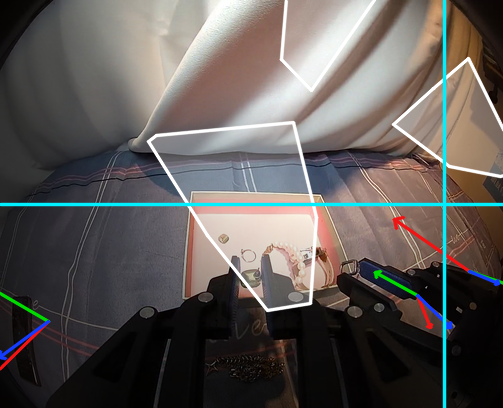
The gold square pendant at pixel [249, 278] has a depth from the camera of 120 mm.
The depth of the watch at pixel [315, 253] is 238 mm.
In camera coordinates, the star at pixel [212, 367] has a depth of 155 mm.
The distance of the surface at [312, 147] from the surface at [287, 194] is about 151 mm.
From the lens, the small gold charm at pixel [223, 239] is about 269 mm away.
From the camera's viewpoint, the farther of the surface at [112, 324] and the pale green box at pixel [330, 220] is the pale green box at pixel [330, 220].
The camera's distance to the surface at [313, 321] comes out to 62 mm.
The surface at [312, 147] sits 363 mm from the camera.
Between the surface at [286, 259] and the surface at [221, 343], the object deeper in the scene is the surface at [286, 259].
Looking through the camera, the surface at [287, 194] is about 282 mm away.
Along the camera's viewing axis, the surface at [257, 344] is 183 mm out.
